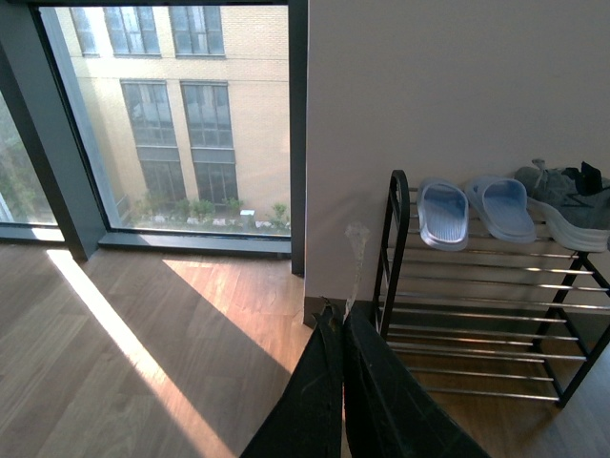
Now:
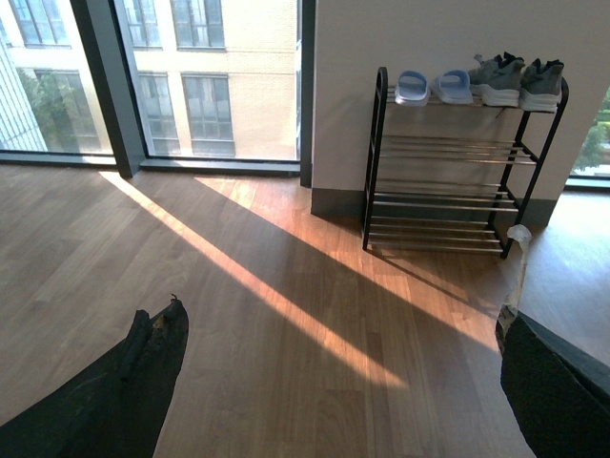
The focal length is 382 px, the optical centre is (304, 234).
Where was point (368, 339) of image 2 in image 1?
hidden
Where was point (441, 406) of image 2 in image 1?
hidden
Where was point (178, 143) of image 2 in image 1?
[178, 151]
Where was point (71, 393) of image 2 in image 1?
on the gripper
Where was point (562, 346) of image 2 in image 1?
on the gripper
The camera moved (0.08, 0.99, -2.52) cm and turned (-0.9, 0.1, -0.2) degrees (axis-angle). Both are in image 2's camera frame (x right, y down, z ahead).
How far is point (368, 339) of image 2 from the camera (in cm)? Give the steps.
Same point in image 1: hidden, so can't triangulate
Depth ~ 97.0 cm
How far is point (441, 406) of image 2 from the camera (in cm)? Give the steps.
Same point in image 1: hidden, so can't triangulate
Depth ~ 82.1 cm
